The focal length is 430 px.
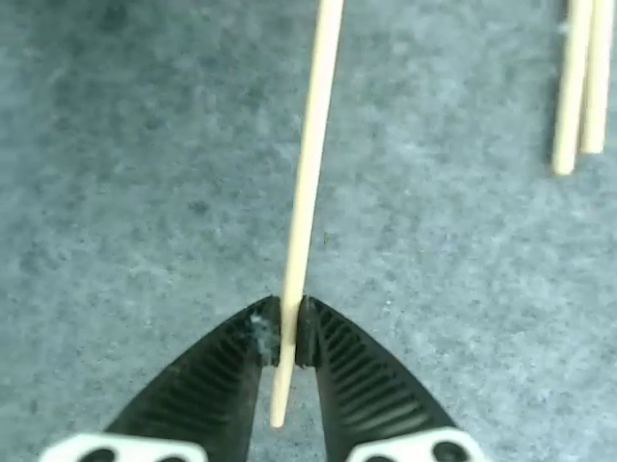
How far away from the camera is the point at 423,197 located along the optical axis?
0.479 ft

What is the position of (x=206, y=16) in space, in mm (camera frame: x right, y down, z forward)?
(-35, -69, 140)

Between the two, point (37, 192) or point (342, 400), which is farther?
point (37, 192)

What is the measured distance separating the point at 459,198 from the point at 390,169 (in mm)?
25

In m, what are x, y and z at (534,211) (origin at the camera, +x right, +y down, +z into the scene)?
(0.072, -0.007, 0.144)

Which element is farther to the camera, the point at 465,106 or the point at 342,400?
the point at 465,106

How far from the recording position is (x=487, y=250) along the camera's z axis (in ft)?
0.487

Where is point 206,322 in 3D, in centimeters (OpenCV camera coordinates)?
(-4.1, 3.4, 16.3)

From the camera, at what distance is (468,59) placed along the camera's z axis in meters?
0.136

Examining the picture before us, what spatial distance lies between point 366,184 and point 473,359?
7.4cm

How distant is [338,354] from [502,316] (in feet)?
0.253

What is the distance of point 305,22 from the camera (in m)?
0.138

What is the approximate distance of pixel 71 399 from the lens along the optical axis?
0.175 m

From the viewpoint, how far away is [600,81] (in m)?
0.134

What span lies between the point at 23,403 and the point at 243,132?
0.474ft

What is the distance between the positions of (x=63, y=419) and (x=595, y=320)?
207 mm

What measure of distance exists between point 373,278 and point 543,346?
6.4 centimetres

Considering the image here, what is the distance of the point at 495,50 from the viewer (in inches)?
5.31

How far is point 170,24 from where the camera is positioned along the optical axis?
0.142m

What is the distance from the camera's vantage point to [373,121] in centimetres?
14.2
